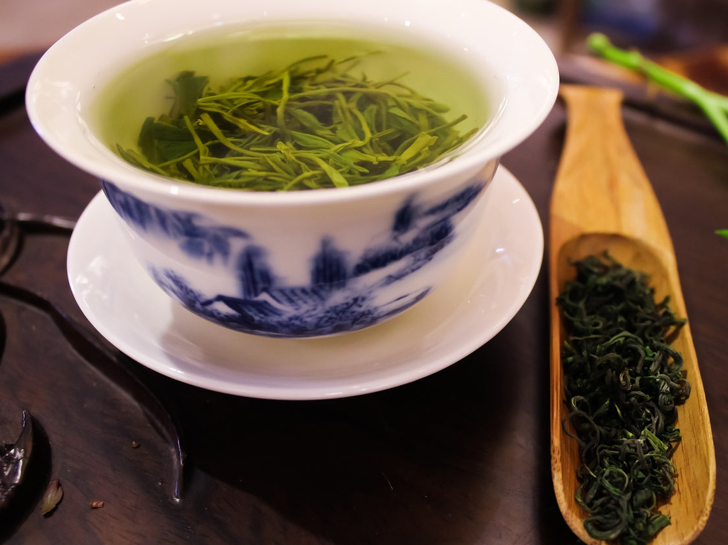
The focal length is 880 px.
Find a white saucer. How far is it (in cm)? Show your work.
Position in the image: (327, 356)
Edges: (94, 326), (527, 295)
Apparent size = sqrt((527 - 94)^2 + (326 - 295)^2) = 434 px
True size ≈ 9.3 cm
Depth = focal length * true size / apparent size = 880 * 9.3 / 434 = 18.9 cm
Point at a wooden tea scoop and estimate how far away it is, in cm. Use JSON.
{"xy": [639, 243], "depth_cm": 22.9}
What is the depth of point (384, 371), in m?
0.178
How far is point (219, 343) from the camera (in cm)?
18.7
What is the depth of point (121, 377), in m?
0.194
